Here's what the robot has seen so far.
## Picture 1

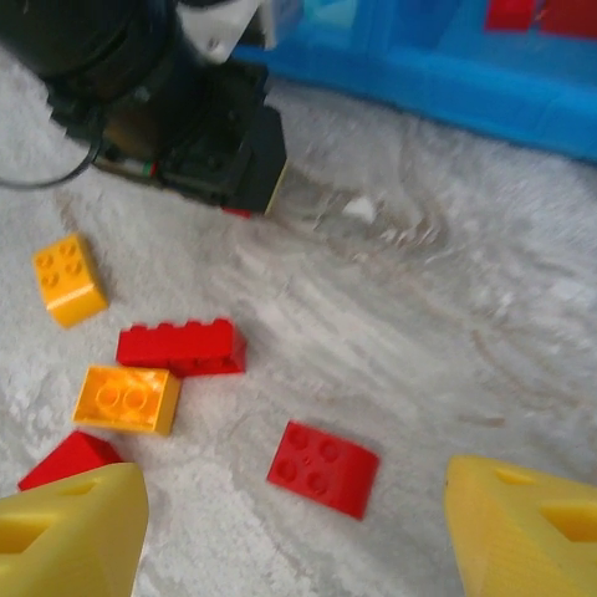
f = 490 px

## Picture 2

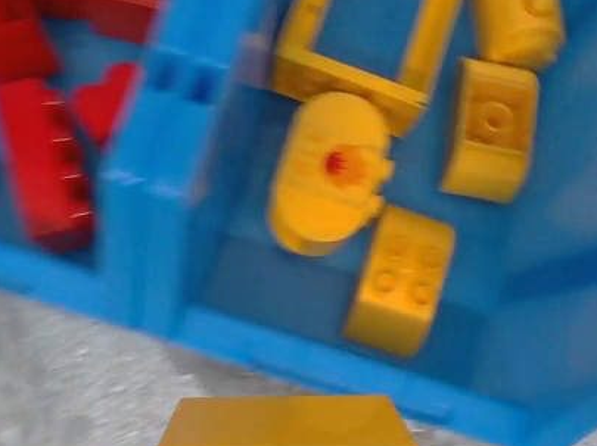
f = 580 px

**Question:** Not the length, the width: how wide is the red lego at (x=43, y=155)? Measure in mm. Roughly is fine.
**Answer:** Around 28mm across.

